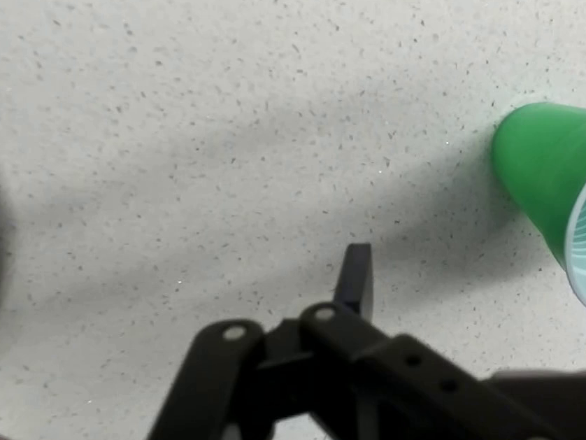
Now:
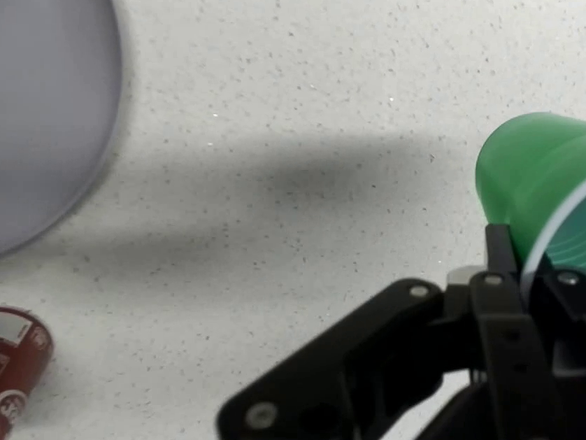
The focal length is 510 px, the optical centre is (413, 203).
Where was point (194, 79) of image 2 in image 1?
[63, 148]
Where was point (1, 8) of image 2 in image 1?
out of view
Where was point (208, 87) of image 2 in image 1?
[82, 153]
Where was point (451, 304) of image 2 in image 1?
on the gripper
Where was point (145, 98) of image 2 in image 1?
[16, 185]
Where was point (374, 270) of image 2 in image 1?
hidden
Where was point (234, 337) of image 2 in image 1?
hidden
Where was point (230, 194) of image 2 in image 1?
[157, 264]
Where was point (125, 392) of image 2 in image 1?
out of view
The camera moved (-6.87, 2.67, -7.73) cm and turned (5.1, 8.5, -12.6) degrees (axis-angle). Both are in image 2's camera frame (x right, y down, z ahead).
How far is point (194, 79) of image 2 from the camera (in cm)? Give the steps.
In image 1: (63, 148)
Lens distortion: small
Without the rotation = (63, 148) rotated by (-5.1, -8.5, 12.6) degrees = (-37, 98)
Disparity in x = -37 - 194 = -231 px
Pixels from centre = -37 - 413 = -450 px
Depth = (focal length × move right - pixels from centre × move ahead) / disparity = (510 × (-6.87) - (-450) × (-7.73)) / (-231) = (-3503.7 - 3478.5) / (-231) = -6982.2 / (-231) = 30.2 cm
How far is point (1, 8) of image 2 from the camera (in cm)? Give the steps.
In image 1: out of view, so can't triangulate
Estimated depth ≈ 25.9 cm
